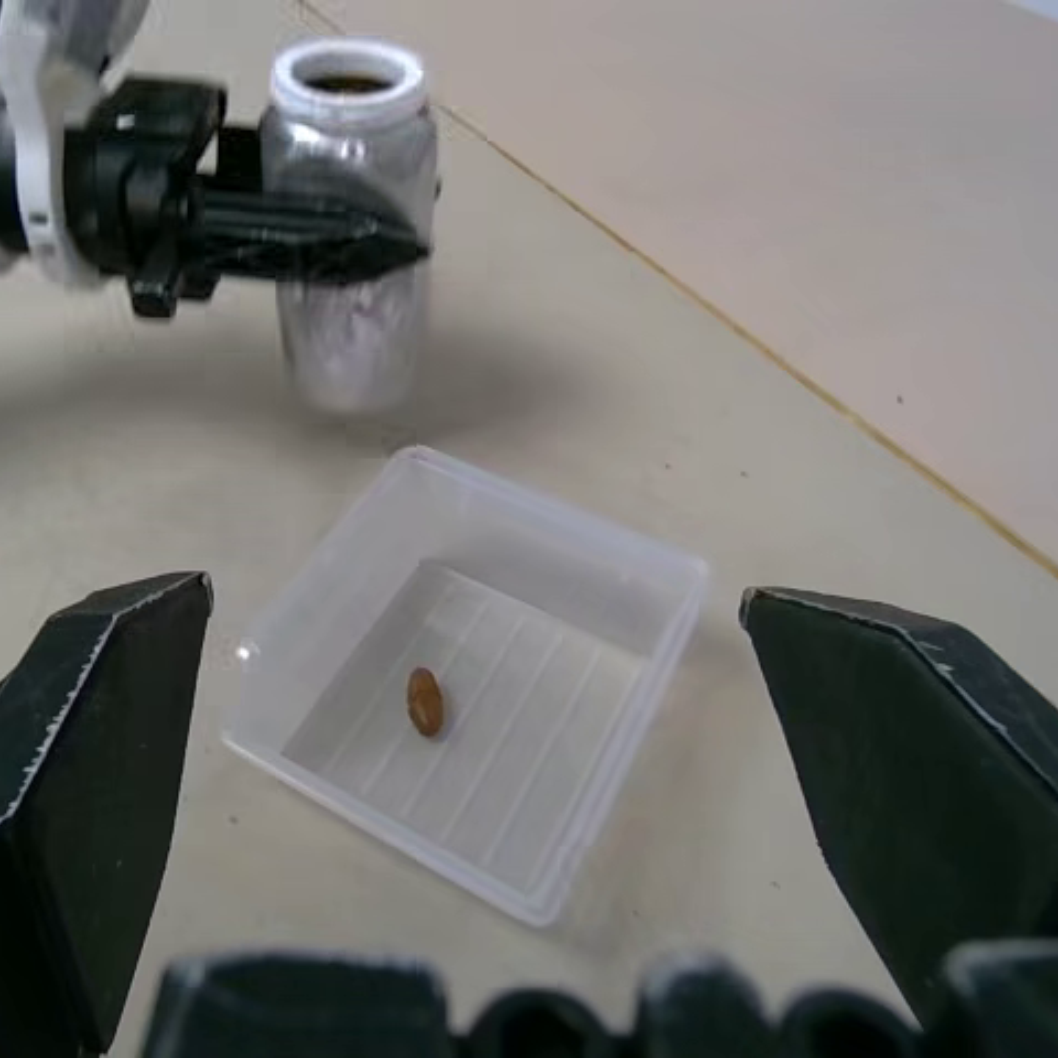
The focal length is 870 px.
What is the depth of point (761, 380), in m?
0.352
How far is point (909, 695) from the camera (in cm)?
7.3
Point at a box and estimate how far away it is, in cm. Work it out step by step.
Location: (472, 686)
Edges: (283, 593), (635, 752)
Apparent size = sqrt((635 - 283)^2 + (752 - 593)^2) = 386 px
Actual size ≈ 11.1 cm
Distance = focal length * actual size / apparent size = 870 * 11.1 / 386 = 25.0 cm
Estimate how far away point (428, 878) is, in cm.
23.0
